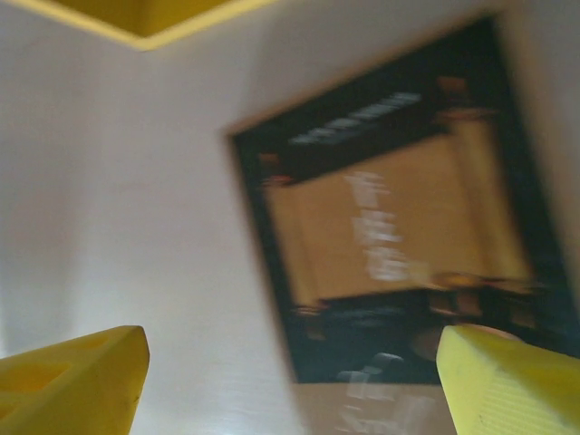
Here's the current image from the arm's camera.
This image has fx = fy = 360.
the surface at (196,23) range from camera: 20.7 centimetres.
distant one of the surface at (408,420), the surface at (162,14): The surface at (162,14).
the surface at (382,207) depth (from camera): 15.6 centimetres.
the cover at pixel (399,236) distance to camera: 15.3 centimetres.
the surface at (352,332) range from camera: 17.0 centimetres.
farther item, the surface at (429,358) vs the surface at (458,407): The surface at (429,358).
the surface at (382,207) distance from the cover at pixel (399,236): 1.4 centimetres.
